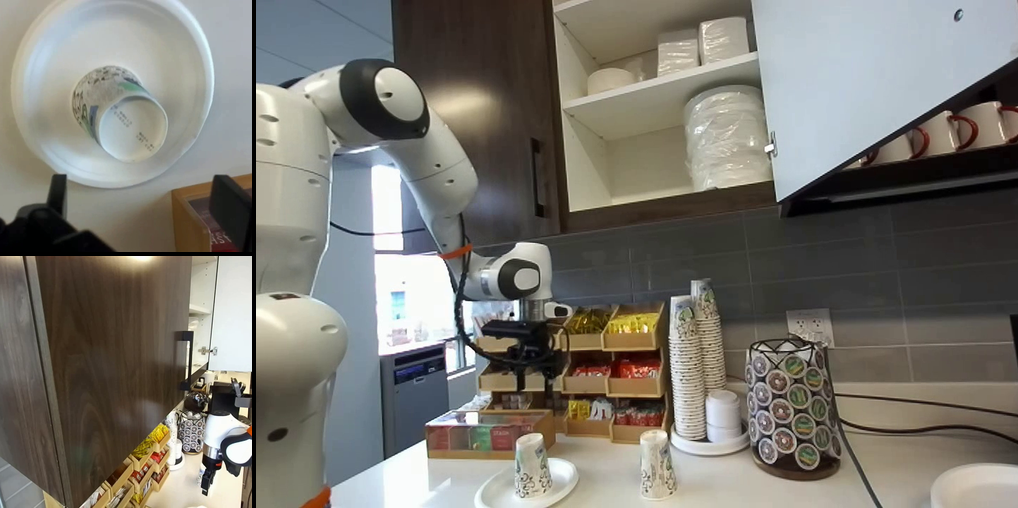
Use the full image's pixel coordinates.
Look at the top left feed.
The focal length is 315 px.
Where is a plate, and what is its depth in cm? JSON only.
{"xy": [43, 81], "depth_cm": 35.0}
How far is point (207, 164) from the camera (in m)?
0.408
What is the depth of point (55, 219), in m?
0.116
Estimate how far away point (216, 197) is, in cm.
15.7
